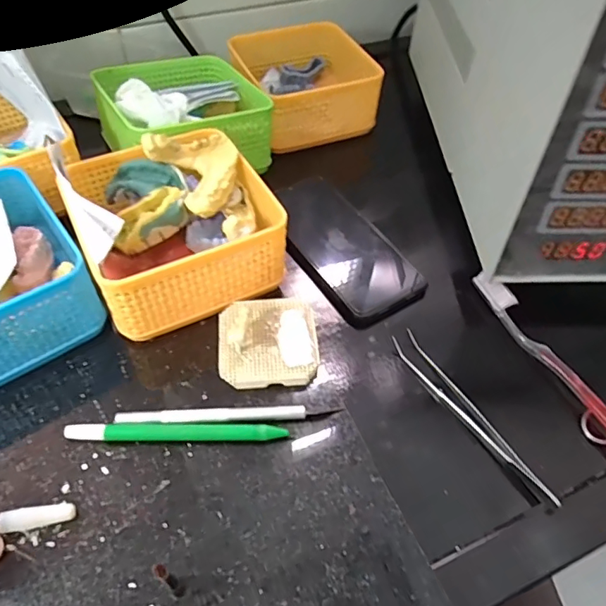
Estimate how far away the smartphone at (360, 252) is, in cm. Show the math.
Edges: (281, 189), (396, 312)
Actual span across the line of sight ≈ 14.5 cm
Span in the image = √((396 - 281)² + (312 - 189)²) = 168 px
Focal length ≈ 500 px
Distance = focal length · actual span / span in the image = 500 · 14.5 / 168 = 43.2 cm
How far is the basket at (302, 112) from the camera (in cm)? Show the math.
Edges: (228, 40), (374, 125)
Actual span across the line of sight ≈ 18.3 cm
Span in the image = √((374 - 228)² + (125 - 40)²) = 169 px
Distance = focal length · actual span / span in the image = 500 · 18.3 / 169 = 54.1 cm
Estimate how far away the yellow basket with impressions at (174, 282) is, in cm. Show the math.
Edges: (88, 268), (274, 195)
Actual span across the line of sight ≈ 14.5 cm
Span in the image = √((274 - 88)² + (268 - 195)²) = 200 px
Distance = focal length · actual span / span in the image = 500 · 14.5 / 200 = 36.2 cm
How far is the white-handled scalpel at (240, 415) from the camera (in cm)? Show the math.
Edges: (113, 419), (341, 410)
Actual span across the line of sight ≈ 14.2 cm
Span in the image = √((341 - 113)² + (419 - 410)²) = 228 px
Distance = focal length · actual span / span in the image = 500 · 14.2 / 228 = 31.1 cm
